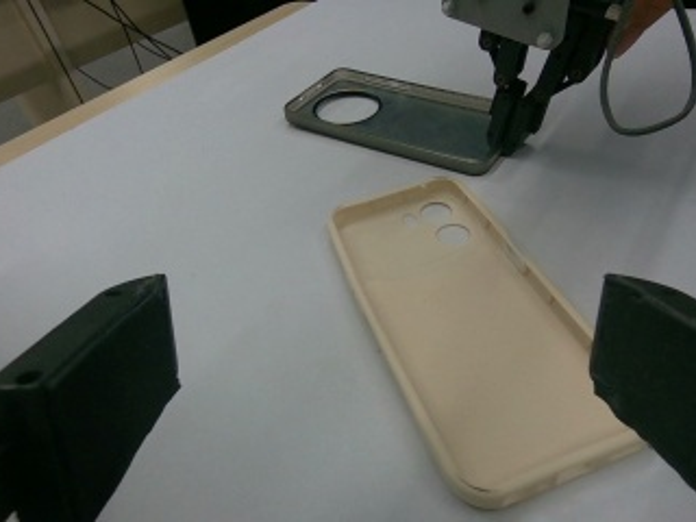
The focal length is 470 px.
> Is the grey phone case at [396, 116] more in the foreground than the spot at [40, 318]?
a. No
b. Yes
a
